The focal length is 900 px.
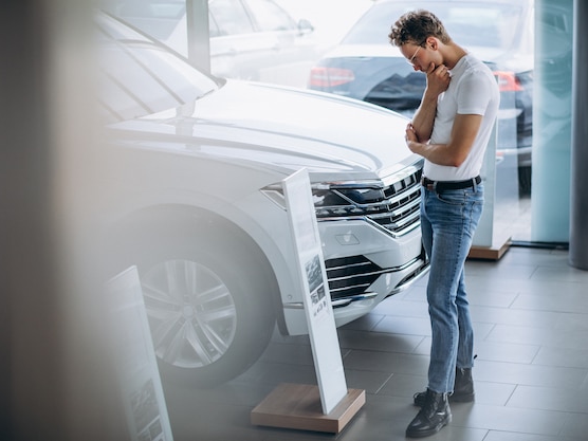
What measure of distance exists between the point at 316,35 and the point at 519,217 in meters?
2.27

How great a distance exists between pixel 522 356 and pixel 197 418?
5.34 ft

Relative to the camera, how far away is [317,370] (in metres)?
3.56

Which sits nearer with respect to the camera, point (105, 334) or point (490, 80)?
point (105, 334)

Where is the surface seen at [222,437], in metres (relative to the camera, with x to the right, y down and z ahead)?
(-0.29, 0.88, 3.65)

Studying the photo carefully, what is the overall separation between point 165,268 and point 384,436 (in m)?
1.23

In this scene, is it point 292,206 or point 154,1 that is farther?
point 154,1

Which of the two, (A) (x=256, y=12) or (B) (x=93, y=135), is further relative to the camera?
(A) (x=256, y=12)

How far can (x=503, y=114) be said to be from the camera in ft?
21.4

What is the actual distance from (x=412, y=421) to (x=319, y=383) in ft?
1.31

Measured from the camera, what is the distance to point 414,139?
3570mm

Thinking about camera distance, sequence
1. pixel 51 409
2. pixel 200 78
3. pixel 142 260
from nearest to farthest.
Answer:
pixel 51 409
pixel 142 260
pixel 200 78

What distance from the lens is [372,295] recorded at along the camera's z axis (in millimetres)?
4081

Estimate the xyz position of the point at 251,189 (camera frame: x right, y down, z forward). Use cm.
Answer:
(-19, -13, 392)

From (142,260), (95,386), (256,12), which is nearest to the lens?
(95,386)

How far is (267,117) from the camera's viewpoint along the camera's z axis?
4.48 metres

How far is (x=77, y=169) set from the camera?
1.41 meters

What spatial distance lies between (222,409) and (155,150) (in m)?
1.17

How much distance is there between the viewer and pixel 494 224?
22.2ft

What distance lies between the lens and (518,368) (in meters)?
4.24

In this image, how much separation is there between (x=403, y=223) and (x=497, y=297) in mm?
1418

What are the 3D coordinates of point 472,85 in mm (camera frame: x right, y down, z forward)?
(653, -496, 3316)

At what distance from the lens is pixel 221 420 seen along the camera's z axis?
381 cm
